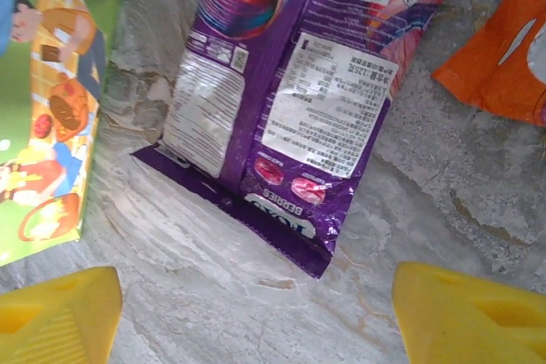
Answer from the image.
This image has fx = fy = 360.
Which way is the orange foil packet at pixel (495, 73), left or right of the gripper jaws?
right

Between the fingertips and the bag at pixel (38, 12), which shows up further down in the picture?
the fingertips

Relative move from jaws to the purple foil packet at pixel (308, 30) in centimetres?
right: 2.6 cm; up: 4.9 cm; forward: 10.8 cm

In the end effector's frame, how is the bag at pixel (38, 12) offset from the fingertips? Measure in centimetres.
left: 12.3 cm; up: 5.4 cm; forward: 14.7 cm

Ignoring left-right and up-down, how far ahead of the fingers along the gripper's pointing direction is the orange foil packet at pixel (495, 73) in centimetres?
8.1 cm

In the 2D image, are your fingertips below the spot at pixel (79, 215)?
yes

